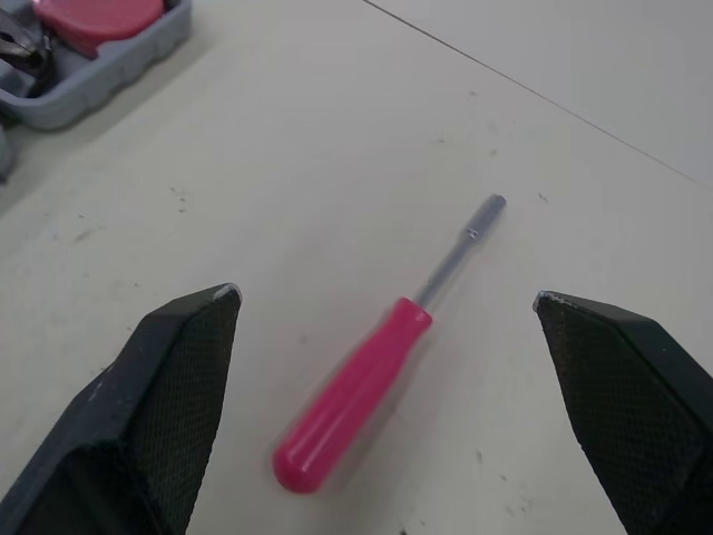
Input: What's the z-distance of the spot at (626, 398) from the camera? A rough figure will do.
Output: I'd estimate 7 cm.
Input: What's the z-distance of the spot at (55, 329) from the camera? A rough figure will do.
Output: I'd estimate 18 cm.
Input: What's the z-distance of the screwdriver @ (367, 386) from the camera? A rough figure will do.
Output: I'd estimate 17 cm.
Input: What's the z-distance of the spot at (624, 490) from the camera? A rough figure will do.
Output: I'd estimate 7 cm.
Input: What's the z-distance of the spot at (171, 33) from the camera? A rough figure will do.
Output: I'd estimate 24 cm.
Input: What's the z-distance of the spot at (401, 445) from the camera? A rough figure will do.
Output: I'd estimate 18 cm.
